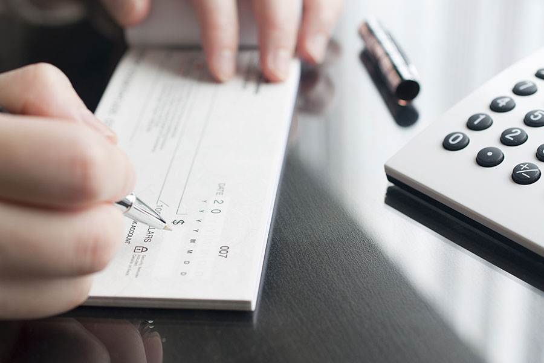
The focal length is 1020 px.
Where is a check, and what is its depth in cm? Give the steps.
Location: (196, 178)
Edge pixels: (185, 305), (201, 51)
Span in pixels = sqrt((201 - 185)^2 + (305 - 51)^2) = 255 px
True span ≈ 8.9 cm
Distance = focal length * true span / span in pixels = 1020 * 8.9 / 255 = 35.6 cm
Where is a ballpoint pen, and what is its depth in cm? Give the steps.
Location: (141, 212)
Edge pixels: (119, 200), (171, 230)
Span in pixels = sqrt((171 - 119)^2 + (230 - 200)^2) = 60 px
True span ≈ 1.9 cm
Distance = focal length * true span / span in pixels = 1020 * 1.9 / 60 = 32.3 cm
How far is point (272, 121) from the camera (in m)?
0.382
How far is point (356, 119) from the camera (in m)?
0.388
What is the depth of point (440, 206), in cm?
33.1
